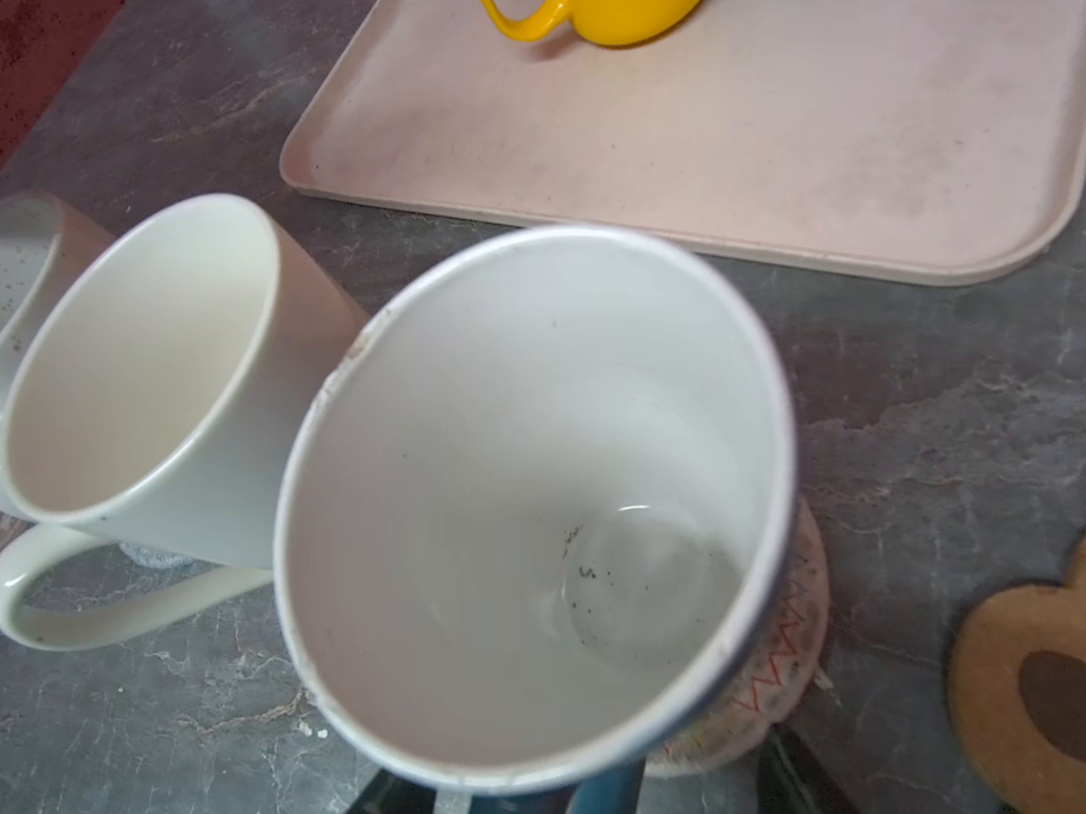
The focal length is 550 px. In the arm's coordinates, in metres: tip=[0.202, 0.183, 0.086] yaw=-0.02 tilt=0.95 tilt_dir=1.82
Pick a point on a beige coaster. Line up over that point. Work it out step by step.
Beige coaster: pixel (791, 677)
Where the gripper would land: (584, 761)
Offset right in the picture ≈ 0.036 m
Offset up in the picture ≈ 0.016 m
Picture right, in the arm's axes = (cos(yaw), sin(yaw)) = (cos(-0.02), sin(-0.02)) = (1.000, -0.020)
Picture up, in the arm's axes = (-sin(yaw), cos(yaw)) = (0.020, 1.000)
Move = offset right * picture right + offset up * picture up = 0.036 * (1.000, -0.020) + 0.016 * (0.020, 1.000) = (0.036, 0.015) m
New position = tip + move = (0.202, 0.183) + (0.036, 0.015) = (0.238, 0.198) m
Distance to move = sqrt(0.036^2 + 0.015^2) = 0.039 m
Lined up to begin with (within 0.02 m)? 0.039 >= 0.02, so no
